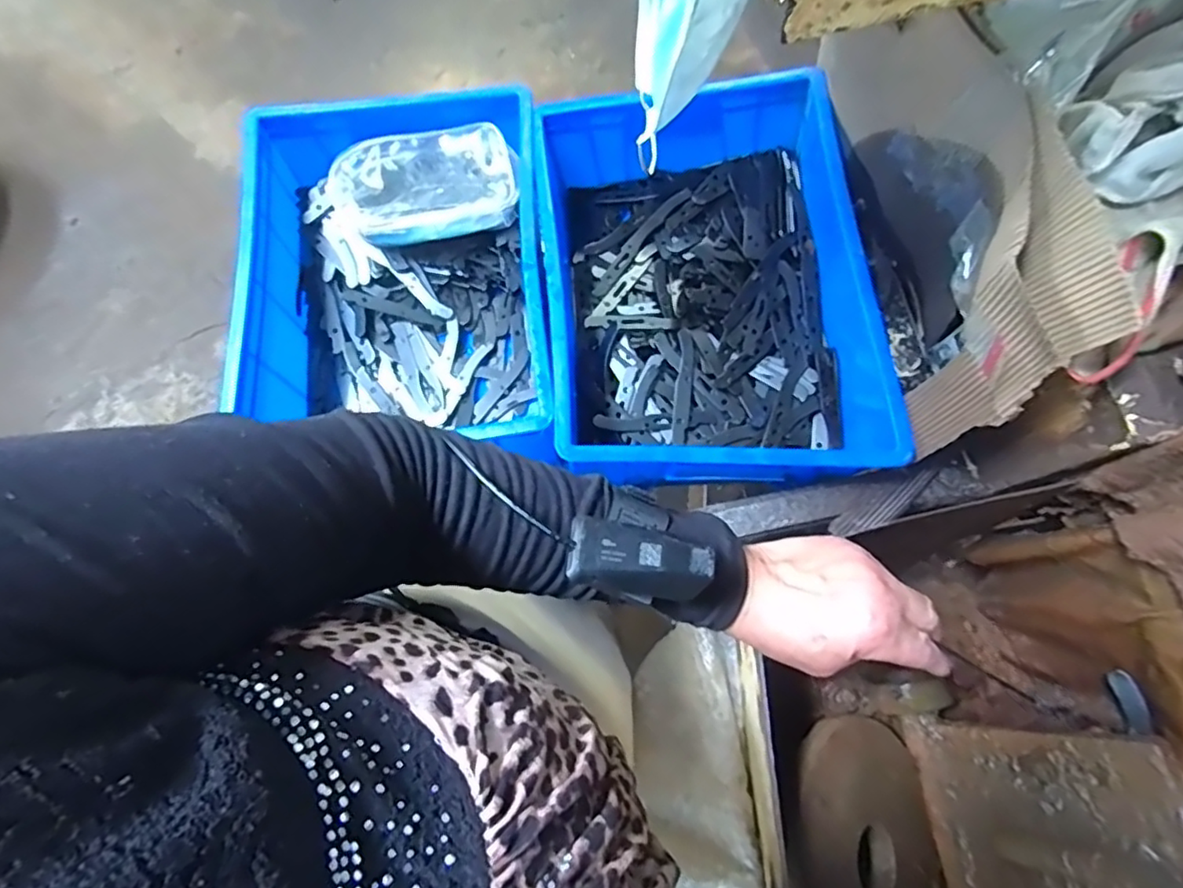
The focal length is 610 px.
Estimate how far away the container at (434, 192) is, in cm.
68.2
